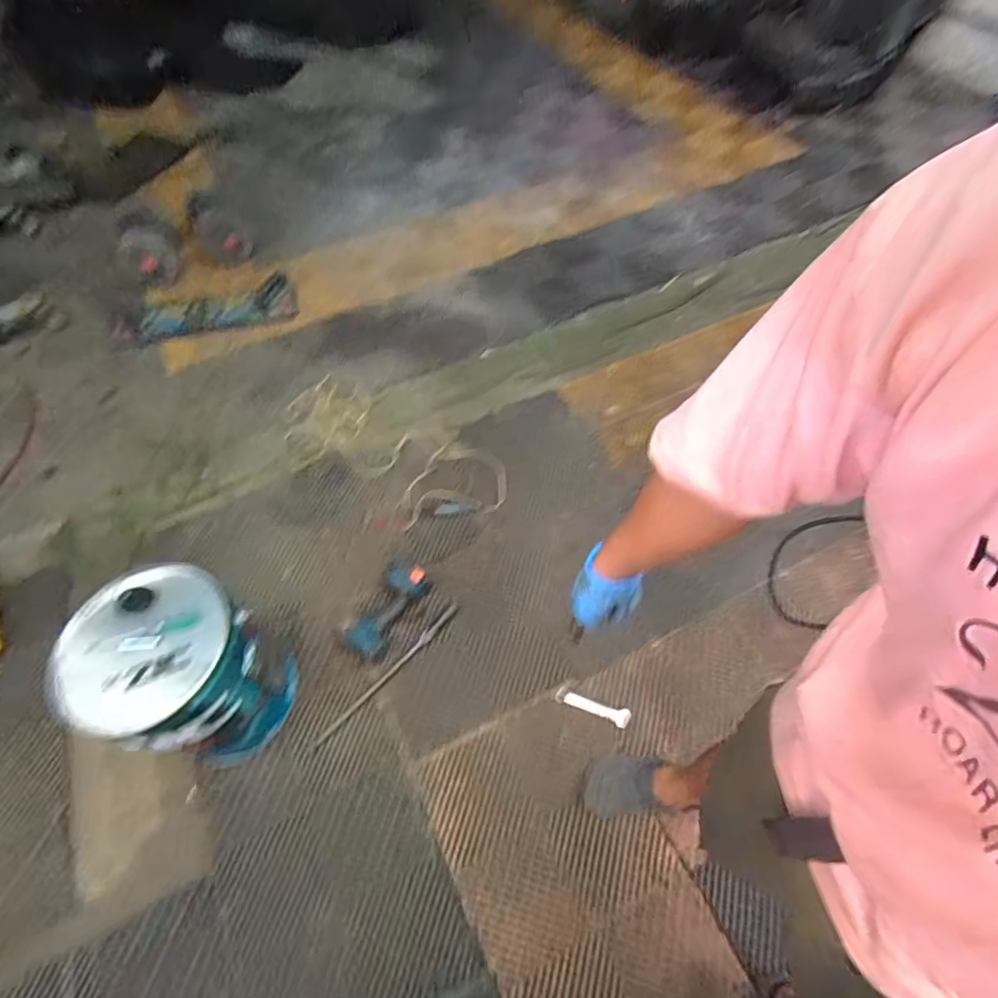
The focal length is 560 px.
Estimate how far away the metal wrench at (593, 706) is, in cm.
125.0
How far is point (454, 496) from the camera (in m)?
1.524
